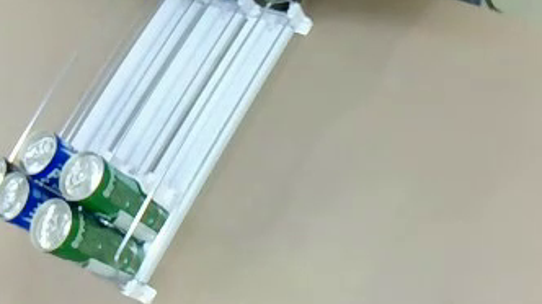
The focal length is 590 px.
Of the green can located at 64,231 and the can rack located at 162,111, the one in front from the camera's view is the green can.
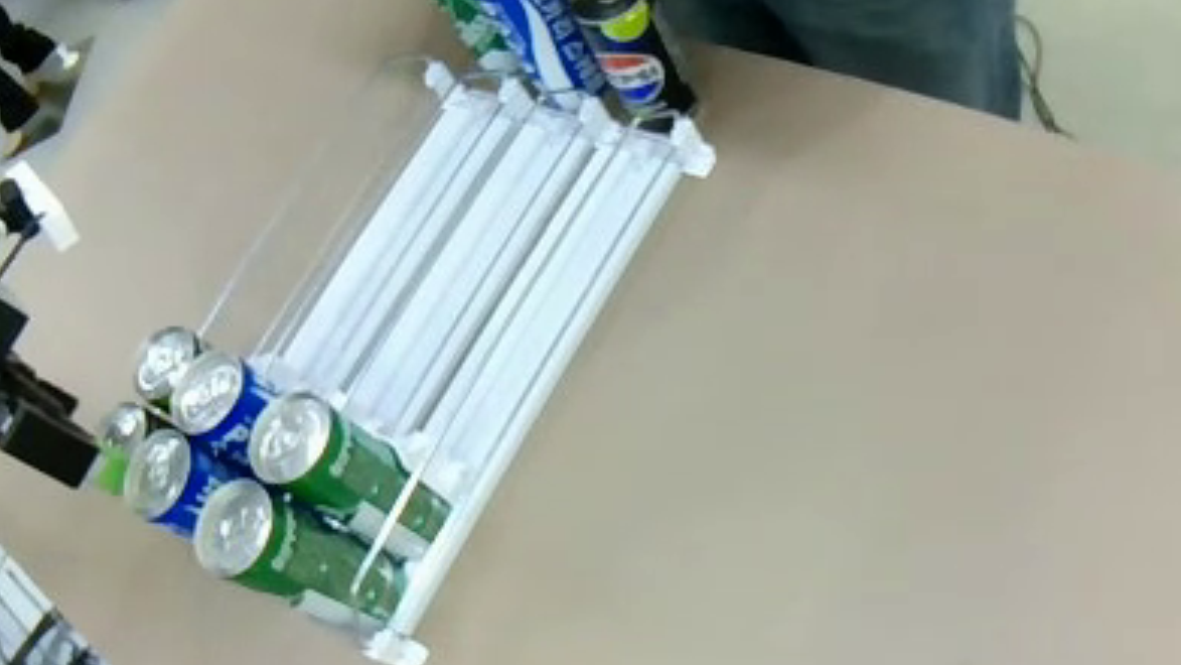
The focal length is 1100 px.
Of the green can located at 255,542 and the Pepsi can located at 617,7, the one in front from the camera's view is the green can.
